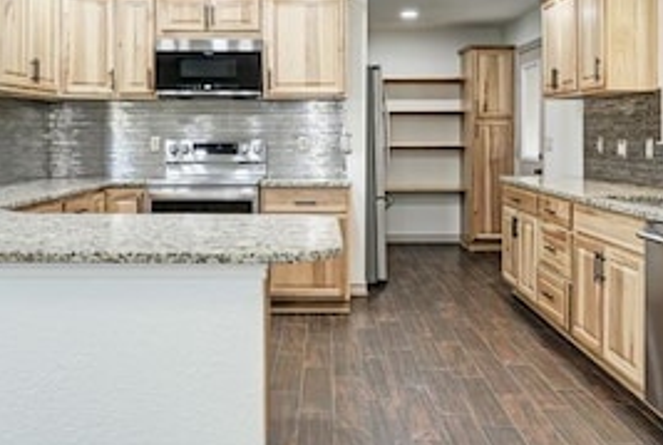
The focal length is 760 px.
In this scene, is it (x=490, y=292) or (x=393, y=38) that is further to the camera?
(x=393, y=38)

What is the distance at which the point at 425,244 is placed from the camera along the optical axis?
8616 mm

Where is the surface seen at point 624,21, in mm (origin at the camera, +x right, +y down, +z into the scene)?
(1753, -1208, 4452)

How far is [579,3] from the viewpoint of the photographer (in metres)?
4.82

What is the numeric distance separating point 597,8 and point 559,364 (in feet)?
6.98

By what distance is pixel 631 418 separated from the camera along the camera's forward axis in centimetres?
345

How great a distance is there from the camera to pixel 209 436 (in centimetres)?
228

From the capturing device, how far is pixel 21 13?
4260 millimetres

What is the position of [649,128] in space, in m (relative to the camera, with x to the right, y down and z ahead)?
(1.96, -0.59, 4.69)

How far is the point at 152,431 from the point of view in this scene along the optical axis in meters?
2.28

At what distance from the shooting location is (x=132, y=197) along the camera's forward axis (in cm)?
521

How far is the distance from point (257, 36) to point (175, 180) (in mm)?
1257

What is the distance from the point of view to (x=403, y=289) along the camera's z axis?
20.2ft

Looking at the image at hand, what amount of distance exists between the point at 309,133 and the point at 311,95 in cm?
44

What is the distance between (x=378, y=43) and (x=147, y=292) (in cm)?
676

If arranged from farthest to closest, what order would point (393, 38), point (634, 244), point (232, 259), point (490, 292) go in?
point (393, 38), point (490, 292), point (634, 244), point (232, 259)

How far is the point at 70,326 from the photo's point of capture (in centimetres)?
224

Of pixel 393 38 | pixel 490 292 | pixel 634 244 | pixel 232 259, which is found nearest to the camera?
pixel 232 259

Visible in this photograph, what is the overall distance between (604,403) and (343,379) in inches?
48.3

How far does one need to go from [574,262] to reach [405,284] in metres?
2.25

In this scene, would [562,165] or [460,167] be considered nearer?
[562,165]

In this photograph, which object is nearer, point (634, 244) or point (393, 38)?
point (634, 244)

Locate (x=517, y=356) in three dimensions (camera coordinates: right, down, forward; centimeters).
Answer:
(103, 72, 433)
